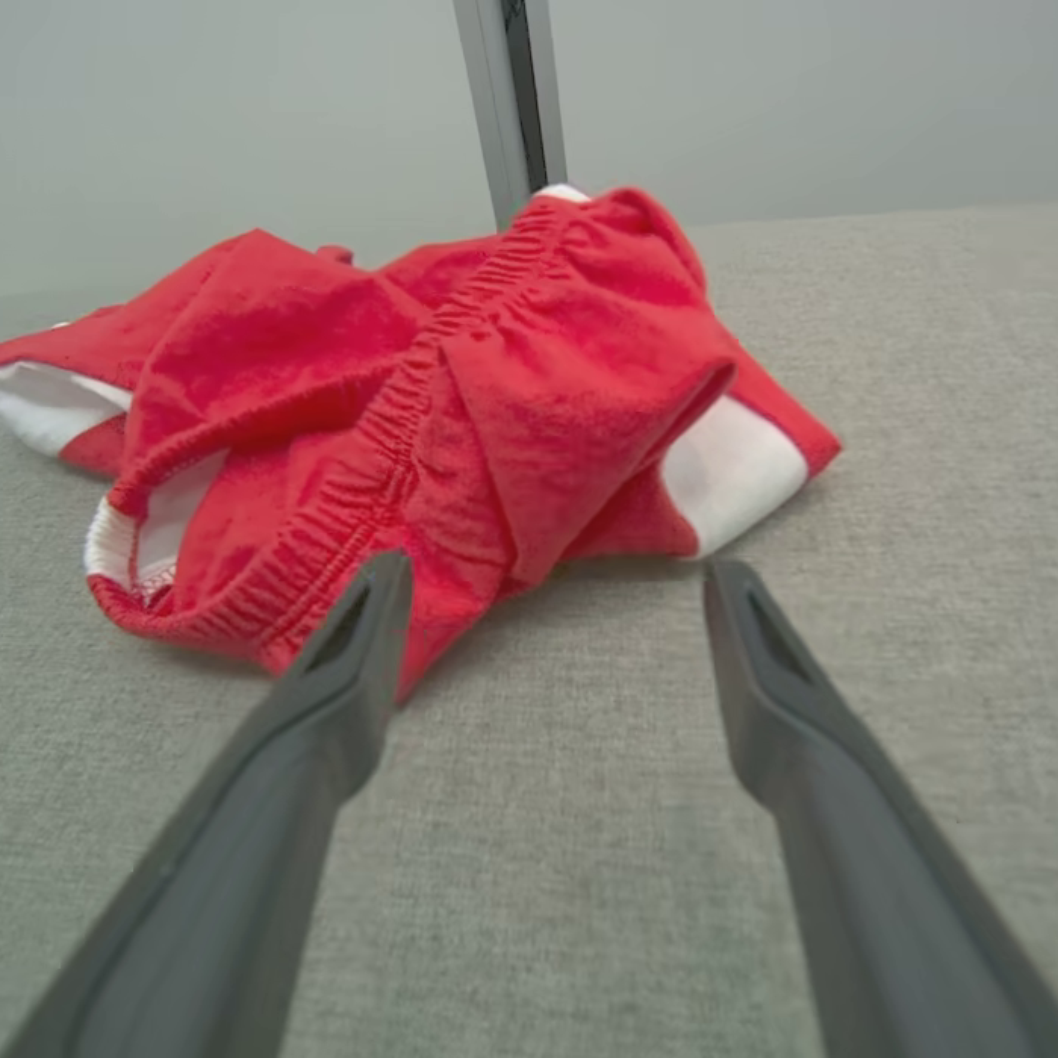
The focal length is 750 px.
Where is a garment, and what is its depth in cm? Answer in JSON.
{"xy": [491, 406], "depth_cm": 14.8}
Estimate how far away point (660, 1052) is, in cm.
11.5
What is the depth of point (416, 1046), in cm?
12.0
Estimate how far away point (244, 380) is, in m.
0.22
